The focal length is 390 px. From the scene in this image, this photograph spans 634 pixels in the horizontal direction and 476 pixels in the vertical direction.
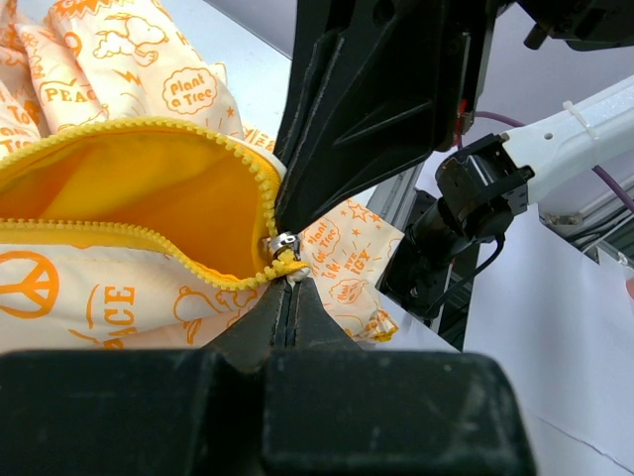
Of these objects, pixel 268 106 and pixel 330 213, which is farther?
pixel 268 106

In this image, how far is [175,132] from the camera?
5.71 inches

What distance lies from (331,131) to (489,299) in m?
0.434

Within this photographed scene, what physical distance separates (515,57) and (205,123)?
48.4cm

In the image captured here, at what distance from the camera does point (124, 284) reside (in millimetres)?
157

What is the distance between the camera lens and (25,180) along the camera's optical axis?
14.4 cm

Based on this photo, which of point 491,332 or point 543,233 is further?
point 543,233

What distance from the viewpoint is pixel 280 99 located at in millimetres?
549

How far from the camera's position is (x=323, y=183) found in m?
0.145

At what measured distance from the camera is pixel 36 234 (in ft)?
0.486

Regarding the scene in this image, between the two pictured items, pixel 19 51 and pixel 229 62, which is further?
pixel 229 62

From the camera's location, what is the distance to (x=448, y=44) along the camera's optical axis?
14.3cm

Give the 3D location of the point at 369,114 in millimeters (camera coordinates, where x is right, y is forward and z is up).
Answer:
(23, 147, 48)

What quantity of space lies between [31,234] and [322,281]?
251 mm

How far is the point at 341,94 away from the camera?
0.430ft

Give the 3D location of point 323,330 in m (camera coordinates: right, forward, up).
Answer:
(0.003, 0.092, -0.021)

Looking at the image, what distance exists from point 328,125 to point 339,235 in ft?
0.940
